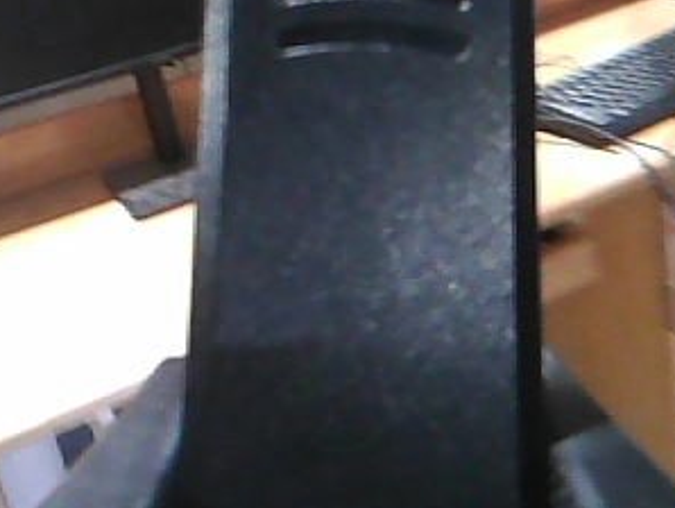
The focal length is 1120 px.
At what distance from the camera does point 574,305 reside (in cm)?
141.3

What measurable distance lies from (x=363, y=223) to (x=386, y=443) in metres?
0.022

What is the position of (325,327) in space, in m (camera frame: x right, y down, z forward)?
(-0.001, 0.007, 0.108)

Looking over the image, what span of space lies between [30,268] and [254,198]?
109.8cm

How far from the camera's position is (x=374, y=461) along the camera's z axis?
4.11 inches

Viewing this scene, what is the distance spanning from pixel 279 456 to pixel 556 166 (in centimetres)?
106.4

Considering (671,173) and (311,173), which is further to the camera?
(671,173)

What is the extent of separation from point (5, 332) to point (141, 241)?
18.0 cm

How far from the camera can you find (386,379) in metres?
0.107

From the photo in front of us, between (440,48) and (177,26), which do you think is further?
(177,26)

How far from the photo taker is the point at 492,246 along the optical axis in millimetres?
111

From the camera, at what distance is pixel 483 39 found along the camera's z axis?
118 millimetres

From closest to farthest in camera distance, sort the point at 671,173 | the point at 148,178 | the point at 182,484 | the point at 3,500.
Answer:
1. the point at 182,484
2. the point at 3,500
3. the point at 671,173
4. the point at 148,178

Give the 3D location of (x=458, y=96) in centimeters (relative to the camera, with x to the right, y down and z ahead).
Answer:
(1.3, -1.7, 11.7)

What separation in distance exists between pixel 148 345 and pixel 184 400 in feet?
2.875

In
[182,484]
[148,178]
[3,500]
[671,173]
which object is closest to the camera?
[182,484]

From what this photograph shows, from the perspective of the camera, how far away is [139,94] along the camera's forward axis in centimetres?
132.0

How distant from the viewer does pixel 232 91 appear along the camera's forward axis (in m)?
0.117

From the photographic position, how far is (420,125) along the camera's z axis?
11.6 cm

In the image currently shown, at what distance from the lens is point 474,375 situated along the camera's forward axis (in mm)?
106

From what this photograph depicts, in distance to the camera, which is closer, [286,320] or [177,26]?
[286,320]

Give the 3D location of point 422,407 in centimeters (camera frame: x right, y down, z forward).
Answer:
(0.8, 1.4, 10.6)

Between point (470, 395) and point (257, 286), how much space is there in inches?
0.90
